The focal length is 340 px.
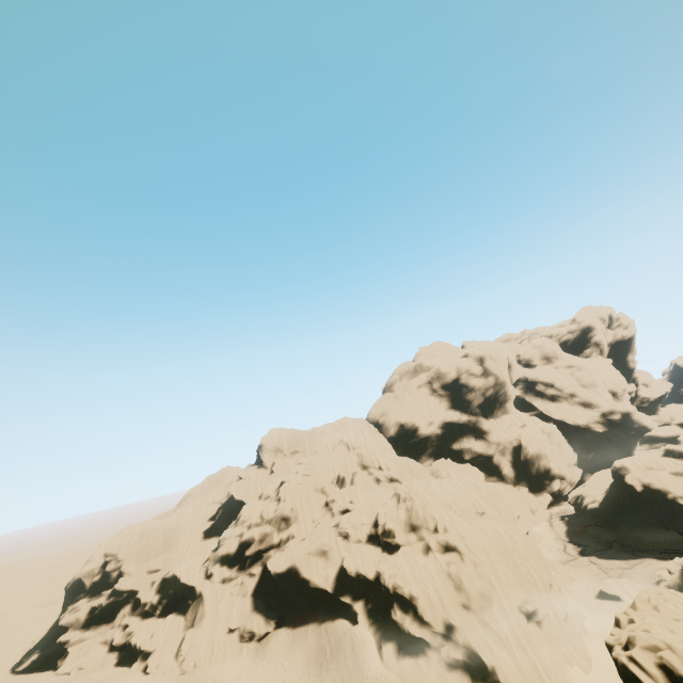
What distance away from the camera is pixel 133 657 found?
4638cm

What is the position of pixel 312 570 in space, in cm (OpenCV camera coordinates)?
(-369, 2880, 4297)

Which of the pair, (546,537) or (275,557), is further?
(546,537)

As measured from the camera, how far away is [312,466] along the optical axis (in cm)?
5812

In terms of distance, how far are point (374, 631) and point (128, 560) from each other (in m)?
44.0

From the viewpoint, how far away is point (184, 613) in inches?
1881

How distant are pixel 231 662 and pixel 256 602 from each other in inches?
271

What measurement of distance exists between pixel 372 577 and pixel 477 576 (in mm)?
12176

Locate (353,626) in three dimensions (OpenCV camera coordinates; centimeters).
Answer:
(128, 2983, 3569)

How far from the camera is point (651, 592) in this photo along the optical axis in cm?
1756

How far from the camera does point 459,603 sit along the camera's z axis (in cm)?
3109

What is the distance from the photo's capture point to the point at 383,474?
6181 centimetres

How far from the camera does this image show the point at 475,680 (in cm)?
2670

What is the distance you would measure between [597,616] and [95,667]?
208ft

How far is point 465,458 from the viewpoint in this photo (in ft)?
258

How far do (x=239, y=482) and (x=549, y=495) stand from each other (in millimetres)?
64376

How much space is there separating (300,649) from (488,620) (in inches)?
820

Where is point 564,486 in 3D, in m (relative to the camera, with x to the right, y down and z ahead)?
(48.75, 31.68, 74.81)

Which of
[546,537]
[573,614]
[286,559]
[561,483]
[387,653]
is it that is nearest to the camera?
[387,653]

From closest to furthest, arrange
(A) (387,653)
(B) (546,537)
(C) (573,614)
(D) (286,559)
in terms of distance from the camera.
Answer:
1. (A) (387,653)
2. (C) (573,614)
3. (D) (286,559)
4. (B) (546,537)

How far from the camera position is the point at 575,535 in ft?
188

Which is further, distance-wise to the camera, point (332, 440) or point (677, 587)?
point (332, 440)

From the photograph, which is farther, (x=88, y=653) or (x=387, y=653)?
(x=88, y=653)
